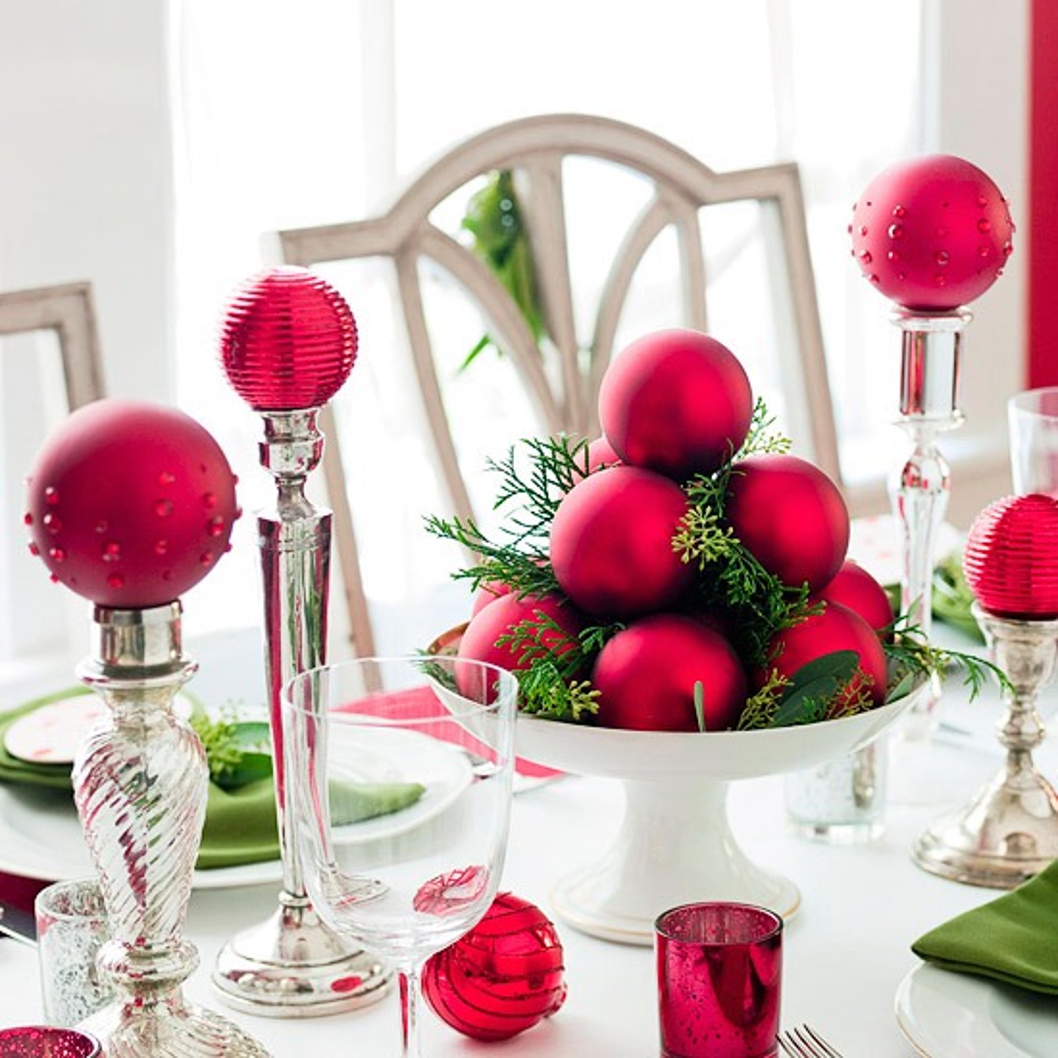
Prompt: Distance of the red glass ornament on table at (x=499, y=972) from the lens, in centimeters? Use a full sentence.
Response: The red glass ornament on table at (x=499, y=972) lies at roughly 148.4 cm from the camera.

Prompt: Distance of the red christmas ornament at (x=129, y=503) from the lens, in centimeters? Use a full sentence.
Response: The red christmas ornament at (x=129, y=503) lies at roughly 126.5 cm from the camera.

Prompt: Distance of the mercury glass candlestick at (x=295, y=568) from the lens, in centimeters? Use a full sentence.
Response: The mercury glass candlestick at (x=295, y=568) lies at roughly 152.1 cm from the camera.

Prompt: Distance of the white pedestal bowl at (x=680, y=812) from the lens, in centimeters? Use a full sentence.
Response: The white pedestal bowl at (x=680, y=812) lies at roughly 163.6 cm from the camera.

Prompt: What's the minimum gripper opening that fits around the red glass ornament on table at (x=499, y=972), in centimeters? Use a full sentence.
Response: The red glass ornament on table at (x=499, y=972) is approximately 7.5 cm in width.

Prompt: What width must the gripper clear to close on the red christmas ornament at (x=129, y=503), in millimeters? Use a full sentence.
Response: The red christmas ornament at (x=129, y=503) is roughly 93 mm across.

